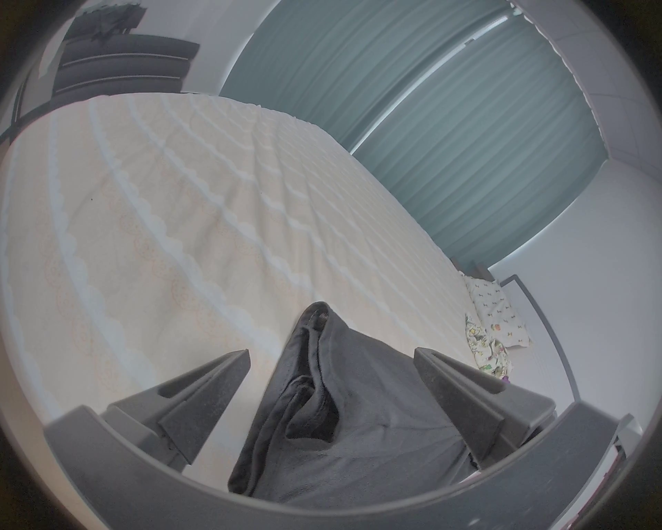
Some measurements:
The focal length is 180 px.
How much farther from the viewer is the point at (212, 137) than the point at (251, 294)? Tell me briefly.
By about 3.4 inches.
Which one is more distant from the lens: the point at (205, 267) or the point at (332, 242)? Answer in a sentence.
The point at (332, 242) is more distant.
distance camera the point at (480, 307)
Answer in a sentence.
It's about 40.4 inches away.
How much distance separates the camera from the point at (434, 333)? Tell me briefly.
Around 14.3 inches.
What's the spatial distance between the point at (480, 307) and the point at (199, 227)? Tell me briefly.
59.9 inches
Say whether the point at (199, 227) is located less than 4 inches from the camera that shot this. Return a boolean.
False
Checking: how far is the point at (212, 137) from the point at (434, 333)? Tell me briefly.
Looks like 23.8 inches.
